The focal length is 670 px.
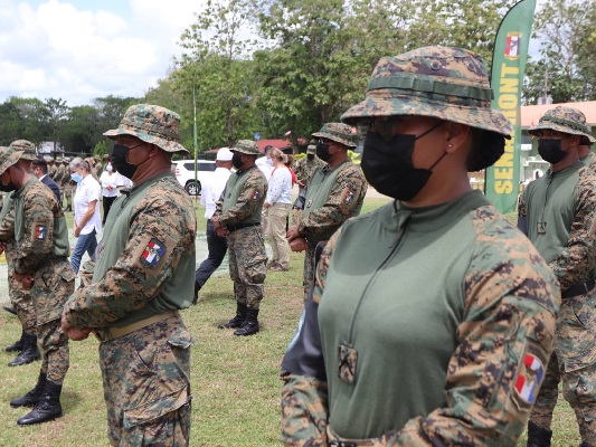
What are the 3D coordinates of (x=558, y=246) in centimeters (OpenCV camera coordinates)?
(168, 15, 430)

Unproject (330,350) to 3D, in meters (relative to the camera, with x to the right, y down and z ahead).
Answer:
(0.09, 0.36, 1.92)

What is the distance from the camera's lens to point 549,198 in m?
4.44

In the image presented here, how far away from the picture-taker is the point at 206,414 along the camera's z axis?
5.41 m

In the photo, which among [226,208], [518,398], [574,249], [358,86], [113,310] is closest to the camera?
[518,398]

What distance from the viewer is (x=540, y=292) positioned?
1614mm

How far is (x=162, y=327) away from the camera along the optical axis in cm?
346

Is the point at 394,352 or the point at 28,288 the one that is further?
the point at 28,288

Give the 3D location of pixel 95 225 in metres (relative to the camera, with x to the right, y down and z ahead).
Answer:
(-3.03, 0.02, 10.11)

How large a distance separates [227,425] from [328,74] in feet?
86.1

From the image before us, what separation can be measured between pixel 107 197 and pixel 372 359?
50.1 ft

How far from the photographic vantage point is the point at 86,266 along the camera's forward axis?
4.33 m

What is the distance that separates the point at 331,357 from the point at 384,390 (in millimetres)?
209

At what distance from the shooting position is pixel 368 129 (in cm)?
190

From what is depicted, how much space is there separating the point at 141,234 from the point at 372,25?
95.8ft

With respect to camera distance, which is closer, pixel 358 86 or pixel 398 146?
pixel 398 146

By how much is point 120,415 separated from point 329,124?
13.3 feet

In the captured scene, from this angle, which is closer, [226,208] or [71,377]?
[71,377]

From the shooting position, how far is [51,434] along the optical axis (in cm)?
513

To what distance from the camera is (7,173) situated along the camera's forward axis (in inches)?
223

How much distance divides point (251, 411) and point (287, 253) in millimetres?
6846

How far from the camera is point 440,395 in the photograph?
1.72 meters

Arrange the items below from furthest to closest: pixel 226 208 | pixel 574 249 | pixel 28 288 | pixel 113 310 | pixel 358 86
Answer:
pixel 358 86, pixel 226 208, pixel 28 288, pixel 574 249, pixel 113 310
